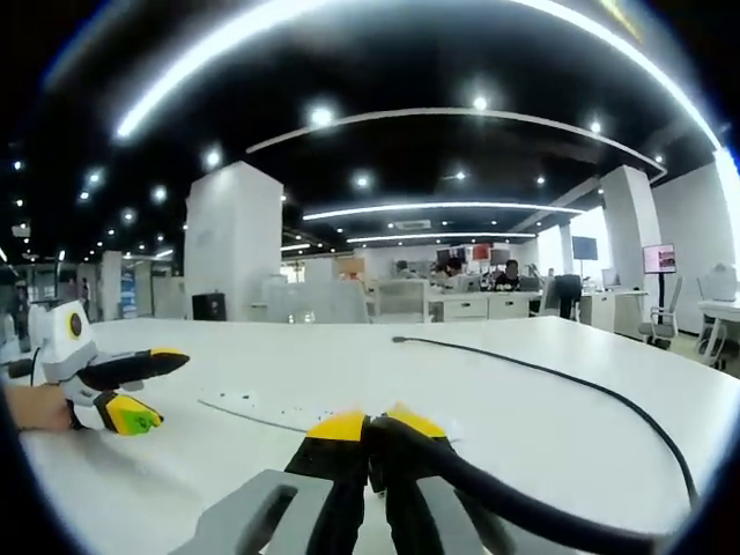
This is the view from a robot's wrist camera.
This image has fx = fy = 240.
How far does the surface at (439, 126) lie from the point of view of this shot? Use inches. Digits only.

98.0

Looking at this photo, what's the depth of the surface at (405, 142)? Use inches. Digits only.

115.6

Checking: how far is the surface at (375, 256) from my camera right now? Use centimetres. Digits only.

542.2

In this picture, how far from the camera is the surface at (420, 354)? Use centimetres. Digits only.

44.8

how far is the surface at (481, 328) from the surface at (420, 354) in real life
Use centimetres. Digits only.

27.7

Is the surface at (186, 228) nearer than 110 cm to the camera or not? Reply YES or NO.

NO

